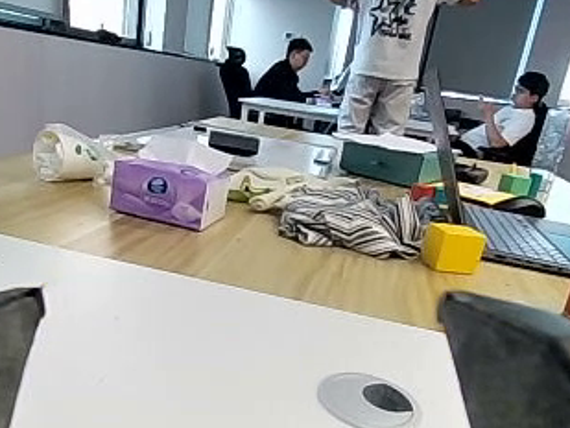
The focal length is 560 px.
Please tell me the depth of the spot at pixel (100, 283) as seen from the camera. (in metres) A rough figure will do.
The depth is 0.39 m.

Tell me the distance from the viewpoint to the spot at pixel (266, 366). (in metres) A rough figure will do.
Estimated at 0.32 m.

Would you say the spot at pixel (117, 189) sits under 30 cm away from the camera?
No.

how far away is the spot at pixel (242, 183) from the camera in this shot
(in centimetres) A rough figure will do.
78 cm from the camera.

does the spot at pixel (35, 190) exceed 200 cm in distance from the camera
No.

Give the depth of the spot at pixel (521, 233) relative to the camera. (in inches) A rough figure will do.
Somewhere near 31 in.

